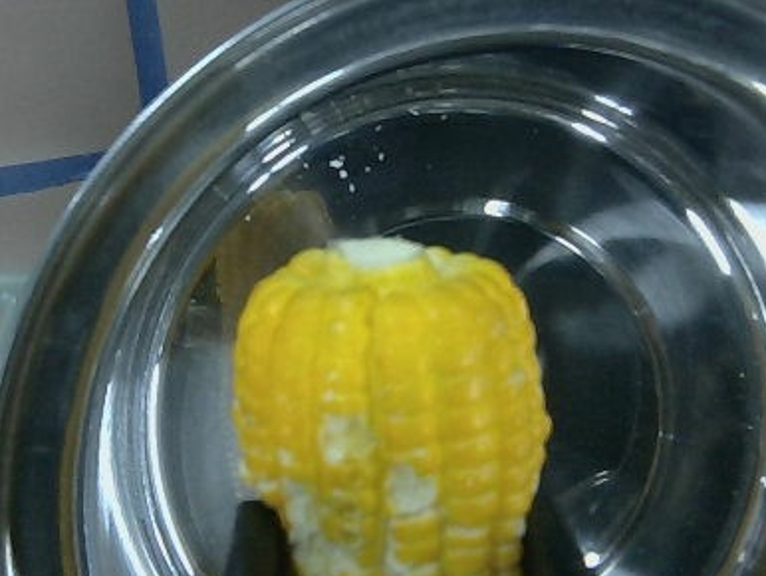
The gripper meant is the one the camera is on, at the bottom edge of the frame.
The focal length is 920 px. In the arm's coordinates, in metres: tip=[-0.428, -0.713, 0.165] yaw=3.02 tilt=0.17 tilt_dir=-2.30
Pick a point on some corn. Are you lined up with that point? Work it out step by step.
Corn: at (387, 439)
Going straight down, the gripper lands at: (394, 556)
Error right in the image ≈ -0.003 m
Error up in the image ≈ 0.024 m
Image right, in the arm's axes = (cos(yaw), sin(yaw)) = (cos(3.02), sin(3.02)) = (-0.993, 0.121)
Image up, in the arm's axes = (-sin(yaw), cos(yaw)) = (-0.121, -0.993)
Move = error right · image right + error up · image up = -0.003 · (-0.993, 0.121) + 0.024 · (-0.121, -0.993) = (0.000, -0.024) m
Goal = tip + move = (-0.428, -0.713) + (0.000, -0.024) = (-0.428, -0.737) m
Distance to move = √(0.000² + (-0.024)²) = 0.024 m
Lined up (within 0.02 m)? 0.024 ≥ 0.02, so no
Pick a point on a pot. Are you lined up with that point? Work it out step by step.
Pot: at (58, 384)
Going straight down, the gripper lands at: (394, 556)
Error right in the image ≈ -0.064 m
Error up in the image ≈ 0.027 m
Image right, in the arm's axes = (cos(yaw), sin(yaw)) = (cos(3.02), sin(3.02)) = (-0.993, 0.121)
Image up, in the arm's axes = (-sin(yaw), cos(yaw)) = (-0.121, -0.993)
Move = error right · image right + error up · image up = -0.064 · (-0.993, 0.121) + 0.027 · (-0.121, -0.993) = (0.060, -0.035) m
Goal = tip + move = (-0.428, -0.713) + (0.060, -0.035) = (-0.368, -0.748) m
Distance to move = √(0.060² + (-0.035)²) = 0.069 m
Lined up (within 0.02 m)? 0.069 ≥ 0.02, so no
